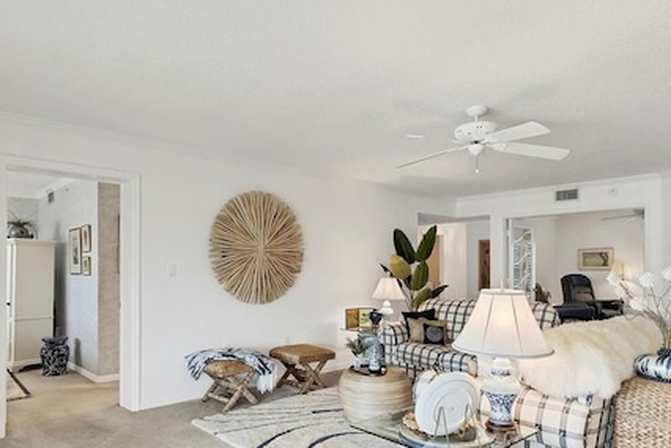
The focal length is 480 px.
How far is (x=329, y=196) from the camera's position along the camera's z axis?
18.8 ft

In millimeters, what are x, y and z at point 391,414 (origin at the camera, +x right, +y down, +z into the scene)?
(279, 949, 2325)

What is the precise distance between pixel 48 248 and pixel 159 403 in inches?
124

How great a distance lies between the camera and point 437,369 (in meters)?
4.40

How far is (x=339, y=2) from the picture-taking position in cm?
205

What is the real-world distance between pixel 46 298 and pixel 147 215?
2905 mm

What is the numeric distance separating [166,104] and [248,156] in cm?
152

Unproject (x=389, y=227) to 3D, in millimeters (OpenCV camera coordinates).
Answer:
(728, 68, 6474)

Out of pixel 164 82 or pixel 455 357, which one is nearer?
pixel 164 82

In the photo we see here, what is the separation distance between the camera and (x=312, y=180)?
18.2ft

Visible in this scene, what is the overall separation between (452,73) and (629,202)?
13.7 ft

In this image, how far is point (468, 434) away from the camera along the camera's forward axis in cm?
200

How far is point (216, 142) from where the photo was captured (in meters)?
4.28

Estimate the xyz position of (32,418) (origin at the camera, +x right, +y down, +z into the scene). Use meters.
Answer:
(-2.46, 1.58, 3.77)

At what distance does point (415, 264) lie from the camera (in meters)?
6.54

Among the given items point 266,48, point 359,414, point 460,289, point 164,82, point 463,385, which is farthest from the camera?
point 460,289

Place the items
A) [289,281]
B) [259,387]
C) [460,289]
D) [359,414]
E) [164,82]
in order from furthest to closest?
1. [460,289]
2. [289,281]
3. [259,387]
4. [359,414]
5. [164,82]

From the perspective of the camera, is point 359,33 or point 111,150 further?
point 111,150

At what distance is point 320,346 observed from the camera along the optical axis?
539 cm

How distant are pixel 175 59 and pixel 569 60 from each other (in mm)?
2064

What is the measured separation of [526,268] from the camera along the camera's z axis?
24.5ft

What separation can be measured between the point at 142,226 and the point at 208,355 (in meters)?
1.28

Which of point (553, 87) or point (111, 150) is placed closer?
point (553, 87)
